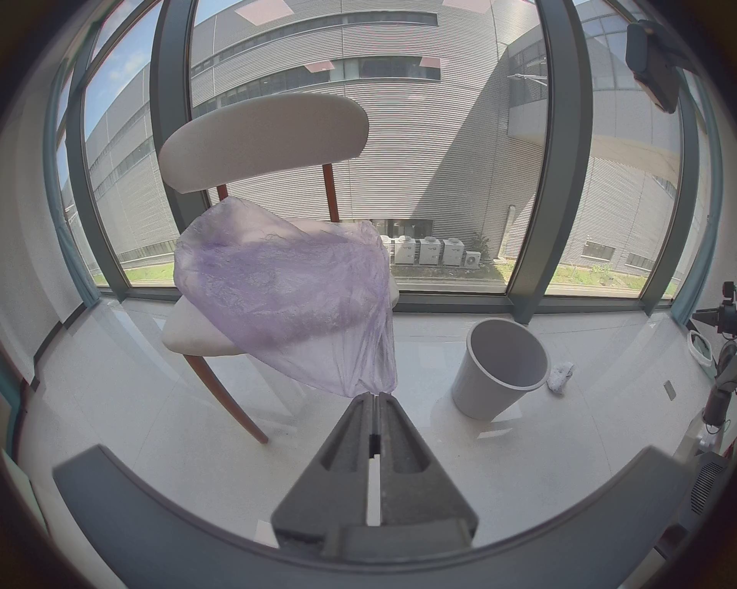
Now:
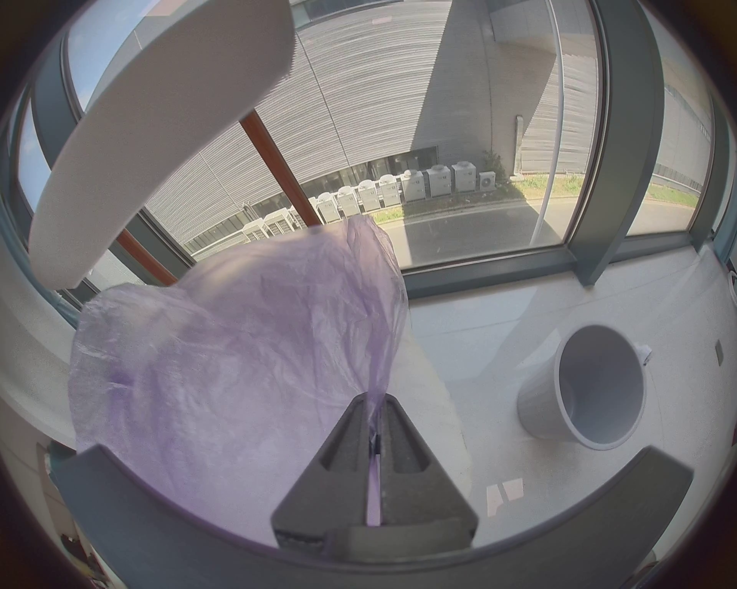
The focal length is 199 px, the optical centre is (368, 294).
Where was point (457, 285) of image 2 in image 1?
[418, 306]
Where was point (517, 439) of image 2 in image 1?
[452, 417]
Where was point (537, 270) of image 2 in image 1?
[480, 307]
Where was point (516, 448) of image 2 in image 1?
[450, 423]
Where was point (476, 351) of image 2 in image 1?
[424, 350]
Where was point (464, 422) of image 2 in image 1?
[408, 397]
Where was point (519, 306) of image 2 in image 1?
[462, 328]
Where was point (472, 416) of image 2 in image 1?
[415, 393]
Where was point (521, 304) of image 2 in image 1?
[464, 327]
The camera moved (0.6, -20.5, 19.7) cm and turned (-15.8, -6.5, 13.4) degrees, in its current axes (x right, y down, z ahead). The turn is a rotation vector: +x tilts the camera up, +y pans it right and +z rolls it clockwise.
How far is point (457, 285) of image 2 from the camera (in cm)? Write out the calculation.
Match in image 1: (418, 306)
Lens distortion: small
Corrected for the turn = (418, 306) rotated by (15.8, 6.5, -13.4) degrees = (440, 235)
Parallax in y = 235 - 285 = -50 px
Pixels from centre = 235 - 294 = -59 px
Depth = (focal length * move down - pixels from centre * move ahead) / parallax = (199 * (-20.5) - (-59) * 19.7) / (-50) = (-4079.5 - (-1162.3)) / (-50) = -2917.2 / (-50) = 58.3 cm
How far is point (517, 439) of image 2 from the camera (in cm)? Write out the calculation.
Match in image 1: (452, 417)
Lens distortion: too large to triangulate
Depth: about 33.9 cm
